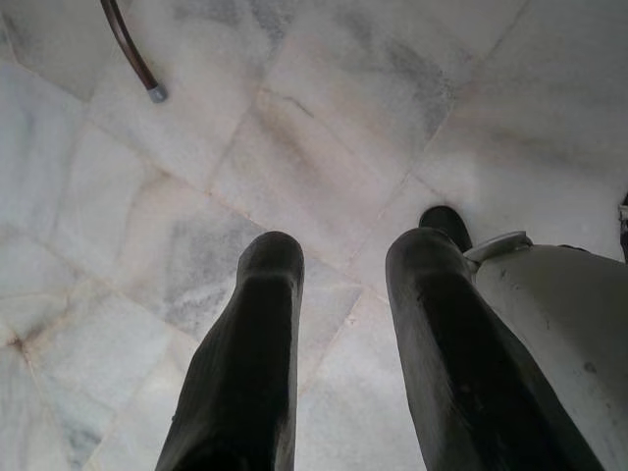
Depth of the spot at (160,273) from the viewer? 63.2 cm
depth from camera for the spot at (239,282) 7.9 cm
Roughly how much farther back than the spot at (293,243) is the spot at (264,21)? 44.5 cm
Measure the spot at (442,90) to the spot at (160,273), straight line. 49.1 cm
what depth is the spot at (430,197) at 53.0 cm
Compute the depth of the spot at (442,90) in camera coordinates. 51.3 cm
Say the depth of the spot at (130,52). 52.0 cm
